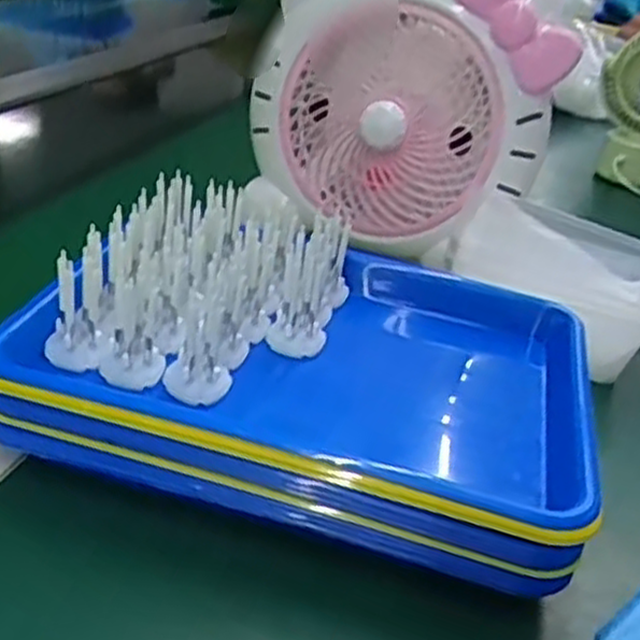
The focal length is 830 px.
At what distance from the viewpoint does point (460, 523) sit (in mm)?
390

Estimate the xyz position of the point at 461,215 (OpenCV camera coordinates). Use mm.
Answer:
(112, -82, 671)

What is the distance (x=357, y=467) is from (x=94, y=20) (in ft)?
4.295

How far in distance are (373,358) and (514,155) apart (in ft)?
0.652

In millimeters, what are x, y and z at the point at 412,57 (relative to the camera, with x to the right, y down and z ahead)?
(71, -202, 658)

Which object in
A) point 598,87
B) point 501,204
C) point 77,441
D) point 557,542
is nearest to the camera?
point 557,542

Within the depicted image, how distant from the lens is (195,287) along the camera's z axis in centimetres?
48.9

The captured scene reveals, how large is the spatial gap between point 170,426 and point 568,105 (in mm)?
724

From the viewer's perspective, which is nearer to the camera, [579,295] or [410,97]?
[579,295]

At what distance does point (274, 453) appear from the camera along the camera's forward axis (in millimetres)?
397

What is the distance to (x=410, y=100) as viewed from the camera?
2.193 feet

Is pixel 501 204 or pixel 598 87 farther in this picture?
pixel 598 87

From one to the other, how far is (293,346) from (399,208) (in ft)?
0.713

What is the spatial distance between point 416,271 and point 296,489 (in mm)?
222

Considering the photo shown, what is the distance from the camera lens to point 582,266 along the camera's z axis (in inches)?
23.89

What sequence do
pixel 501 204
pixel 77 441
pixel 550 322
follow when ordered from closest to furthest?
1. pixel 77 441
2. pixel 550 322
3. pixel 501 204

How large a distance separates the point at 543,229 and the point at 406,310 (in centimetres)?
12.5

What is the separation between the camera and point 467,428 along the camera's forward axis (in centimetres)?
47.4

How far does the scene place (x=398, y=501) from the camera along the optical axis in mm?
392

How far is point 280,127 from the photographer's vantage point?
676 millimetres

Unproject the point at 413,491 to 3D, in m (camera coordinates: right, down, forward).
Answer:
(0.044, 0.081, 0.388)

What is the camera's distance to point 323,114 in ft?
2.170
